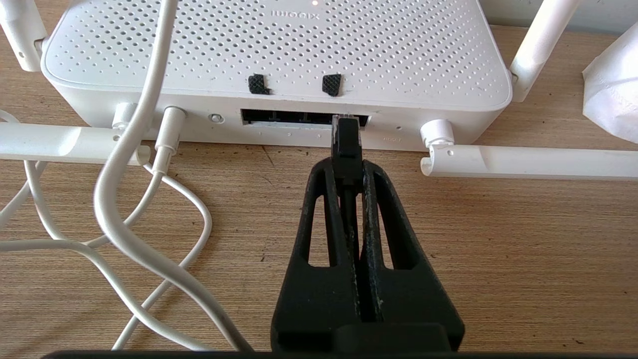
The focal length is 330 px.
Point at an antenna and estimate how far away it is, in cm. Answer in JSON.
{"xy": [539, 34], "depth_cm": 14.6}
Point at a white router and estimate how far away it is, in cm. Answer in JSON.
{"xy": [282, 63], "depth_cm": 13.8}
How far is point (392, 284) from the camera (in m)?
0.076
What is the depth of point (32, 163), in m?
0.130
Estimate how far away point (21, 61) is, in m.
0.145
